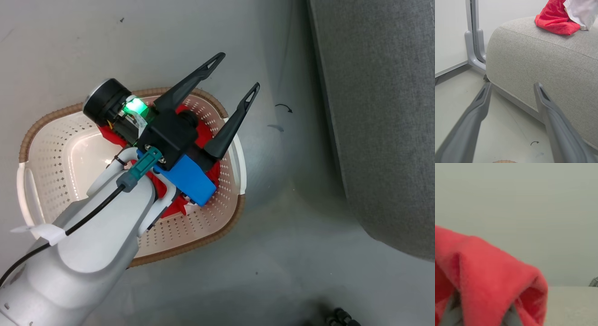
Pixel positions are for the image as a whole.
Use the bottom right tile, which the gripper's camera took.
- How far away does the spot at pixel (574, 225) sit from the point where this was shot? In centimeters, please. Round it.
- 90 centimeters.
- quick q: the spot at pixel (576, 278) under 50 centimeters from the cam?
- No.
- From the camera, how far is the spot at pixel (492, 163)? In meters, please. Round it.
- 0.59 meters.
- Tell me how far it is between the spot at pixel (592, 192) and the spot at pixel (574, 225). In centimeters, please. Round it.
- 12 centimeters.
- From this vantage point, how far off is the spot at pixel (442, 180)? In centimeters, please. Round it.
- 54 centimeters.
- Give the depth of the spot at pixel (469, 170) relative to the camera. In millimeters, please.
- 566 millimeters.
